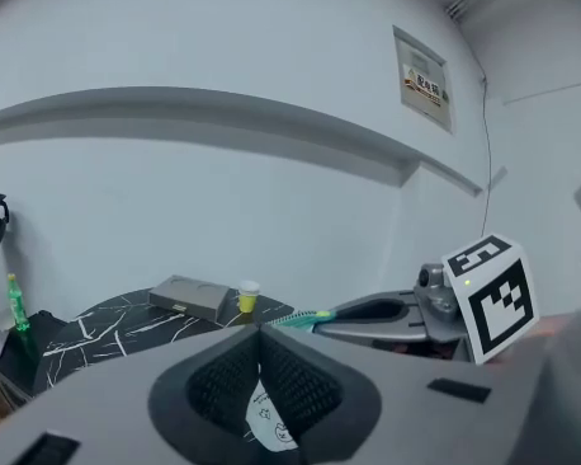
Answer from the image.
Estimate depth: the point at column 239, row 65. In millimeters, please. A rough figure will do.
Approx. 539 millimeters
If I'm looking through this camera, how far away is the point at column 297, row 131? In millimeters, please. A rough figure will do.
Approx. 786 millimeters
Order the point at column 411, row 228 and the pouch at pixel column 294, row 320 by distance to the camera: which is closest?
The pouch at pixel column 294, row 320
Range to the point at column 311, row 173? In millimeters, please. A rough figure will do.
Approx. 827 millimeters
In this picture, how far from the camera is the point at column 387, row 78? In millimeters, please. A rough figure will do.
Approx. 713 millimeters
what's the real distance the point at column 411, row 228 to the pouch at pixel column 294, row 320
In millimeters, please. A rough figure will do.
Approx. 960 millimeters
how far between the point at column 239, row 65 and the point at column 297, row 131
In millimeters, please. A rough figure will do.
Approx. 356 millimeters
